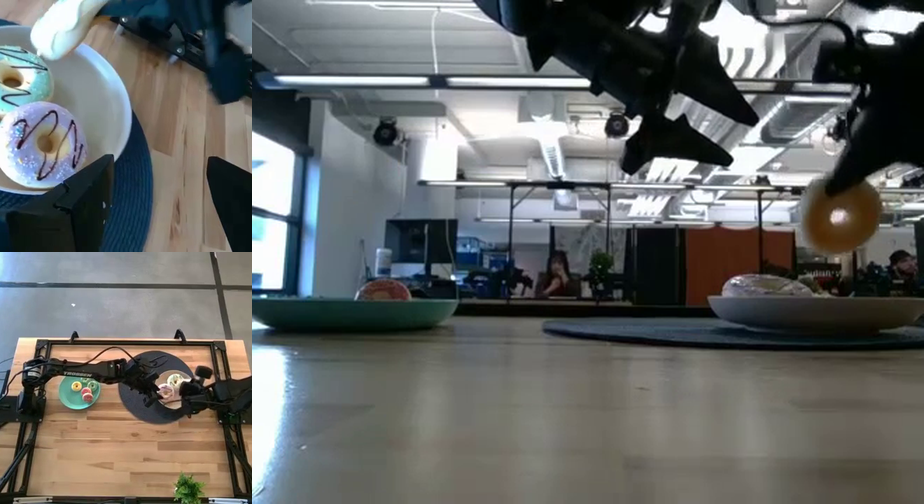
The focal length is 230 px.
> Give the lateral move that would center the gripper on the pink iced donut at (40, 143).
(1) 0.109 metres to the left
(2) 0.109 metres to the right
1
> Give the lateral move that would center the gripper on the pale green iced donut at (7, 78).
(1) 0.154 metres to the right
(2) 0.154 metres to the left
2
